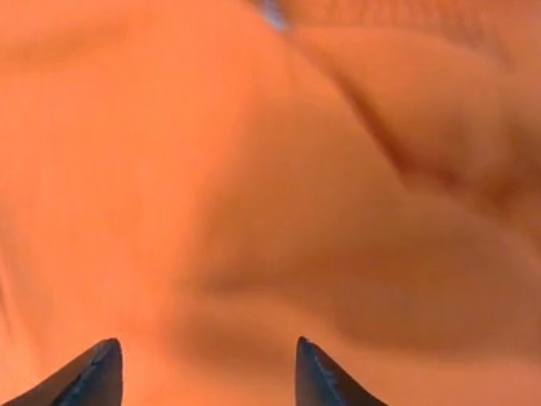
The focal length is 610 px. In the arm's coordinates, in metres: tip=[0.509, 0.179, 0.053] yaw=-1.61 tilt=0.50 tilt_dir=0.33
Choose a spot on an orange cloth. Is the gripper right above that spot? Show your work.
Orange cloth: at (65, 141)
Going straight down, the gripper lands at: (224, 315)
Offset right in the picture ≈ -0.042 m
Offset up in the picture ≈ 0.045 m
Picture right, in the arm's axes = (cos(yaw), sin(yaw)) = (cos(-1.61), sin(-1.61)) = (-0.039, -0.999)
Picture up, in the arm's axes = (-sin(yaw), cos(yaw)) = (0.999, -0.039)
Move = offset right × picture right + offset up × picture up = -0.042 × (-0.039, -0.999) + 0.045 × (0.999, -0.039) = (0.047, 0.040) m
New position = tip + move = (0.509, 0.179) + (0.047, 0.040) = (0.556, 0.219) m
Length of the move = √(0.047² + 0.040²) = 0.062 m
Lined up (within 0.02 m)? 0.062 ≥ 0.02, so no
